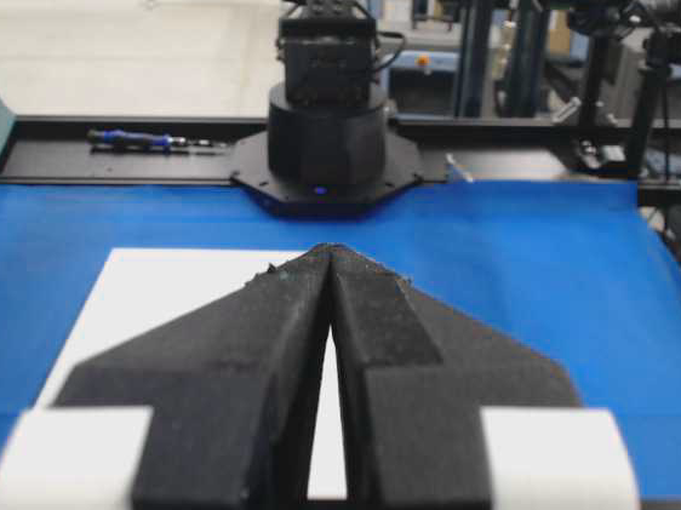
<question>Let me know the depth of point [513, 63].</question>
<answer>Looking through the camera, point [513, 63] is about 2.18 m away.</answer>
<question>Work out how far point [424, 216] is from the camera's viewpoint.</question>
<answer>The camera sees point [424, 216] at a depth of 0.77 m.</answer>
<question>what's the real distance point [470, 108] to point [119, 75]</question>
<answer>The segment joining point [470, 108] and point [119, 75] has a length of 1.40 m.</answer>
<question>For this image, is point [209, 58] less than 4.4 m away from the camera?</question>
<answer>Yes.</answer>
